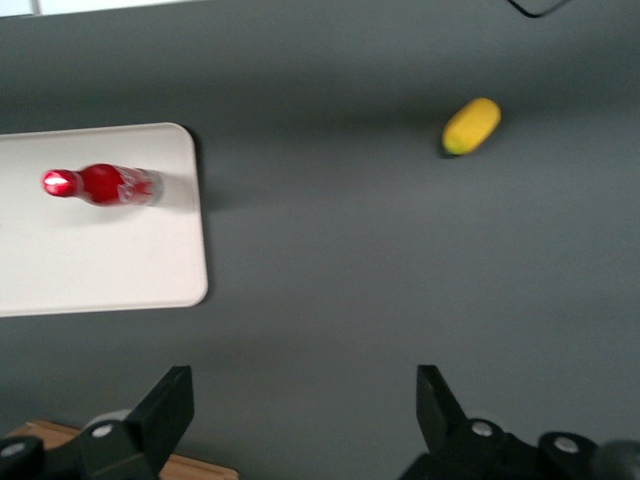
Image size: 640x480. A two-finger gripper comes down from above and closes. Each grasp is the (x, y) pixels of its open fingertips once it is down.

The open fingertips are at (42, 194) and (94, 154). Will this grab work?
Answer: Yes

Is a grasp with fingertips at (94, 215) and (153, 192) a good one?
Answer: No

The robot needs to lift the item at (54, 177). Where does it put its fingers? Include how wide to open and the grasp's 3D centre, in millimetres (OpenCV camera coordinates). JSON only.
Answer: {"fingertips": [[85, 162], [85, 207]], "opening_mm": 48, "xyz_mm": [-257, -59, 410]}

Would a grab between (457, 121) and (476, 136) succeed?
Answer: No

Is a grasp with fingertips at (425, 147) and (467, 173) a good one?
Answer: No

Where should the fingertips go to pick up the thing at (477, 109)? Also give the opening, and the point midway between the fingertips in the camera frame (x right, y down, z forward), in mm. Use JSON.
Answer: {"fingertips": [[449, 113], [484, 144]], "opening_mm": 65, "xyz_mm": [196, -154, 529]}

